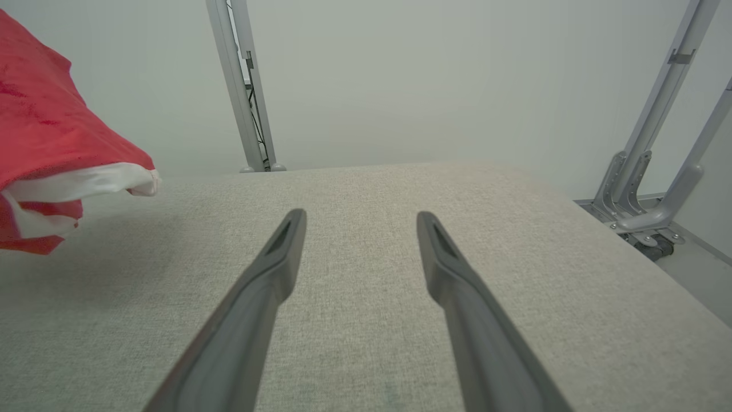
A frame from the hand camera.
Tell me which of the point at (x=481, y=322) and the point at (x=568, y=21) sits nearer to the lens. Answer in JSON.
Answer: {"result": "point at (x=481, y=322)"}
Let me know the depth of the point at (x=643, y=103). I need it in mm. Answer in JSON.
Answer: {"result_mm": 724}
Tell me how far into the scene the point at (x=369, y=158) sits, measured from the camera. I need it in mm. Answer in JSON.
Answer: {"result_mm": 733}
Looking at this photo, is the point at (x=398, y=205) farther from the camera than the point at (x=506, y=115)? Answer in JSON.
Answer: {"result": false}
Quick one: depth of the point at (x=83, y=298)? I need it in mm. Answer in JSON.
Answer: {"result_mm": 209}
